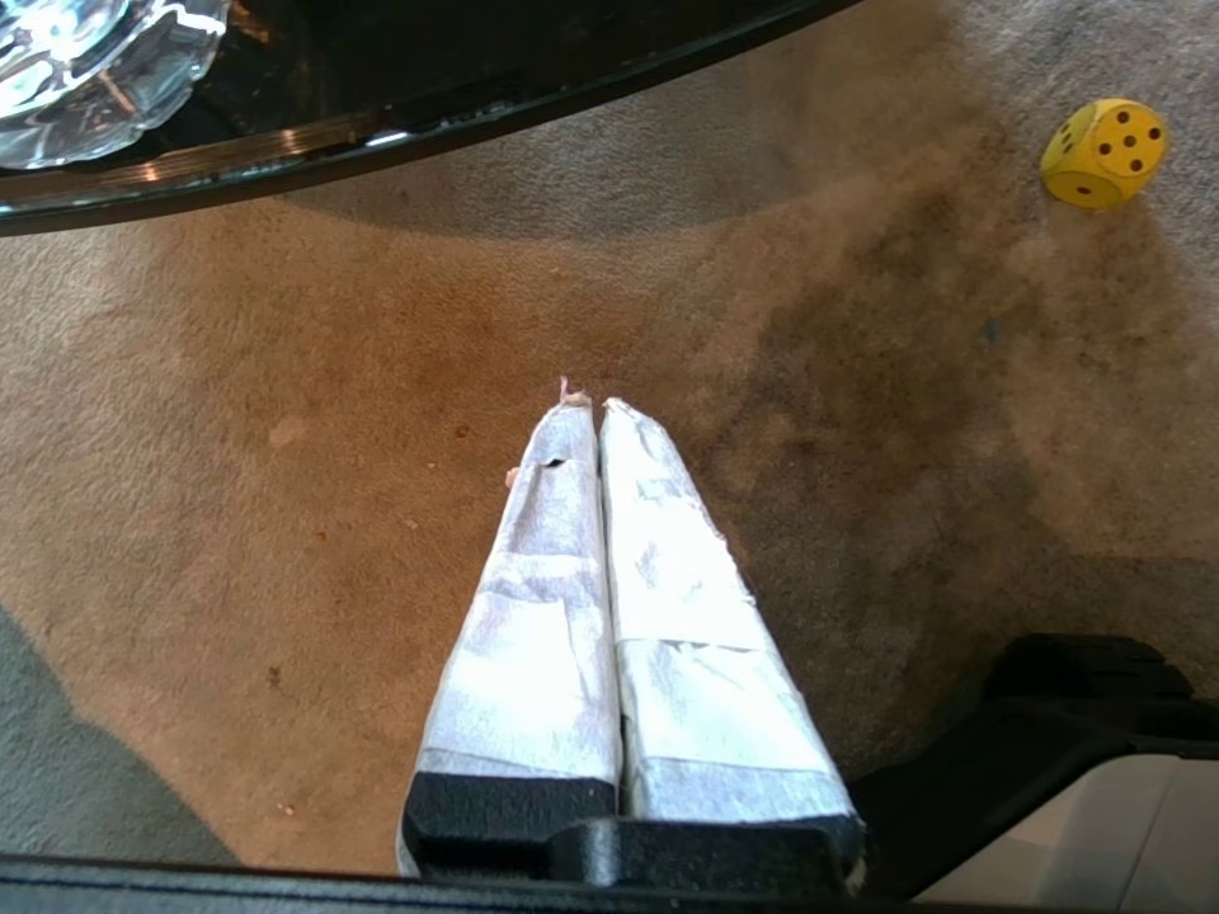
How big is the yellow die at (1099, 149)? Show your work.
True span ≈ 6.5 cm
Endpoints: (1069, 119), (1139, 189)
Apparent span = √((1139 − 1069)² + (189 − 119)²) = 99 px
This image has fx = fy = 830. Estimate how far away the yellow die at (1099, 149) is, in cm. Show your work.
Distance = focal length × true span ÷ apparent span = 830 × 6.5 ÷ 99 = 54.5 cm
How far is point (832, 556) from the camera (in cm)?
59.0
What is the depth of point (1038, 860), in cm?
32.9
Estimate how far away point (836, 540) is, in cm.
58.9
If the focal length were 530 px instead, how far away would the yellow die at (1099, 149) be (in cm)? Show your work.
Distance = focal length × true span ÷ apparent span = 530 × 6.5 ÷ 99 = 34.8 cm
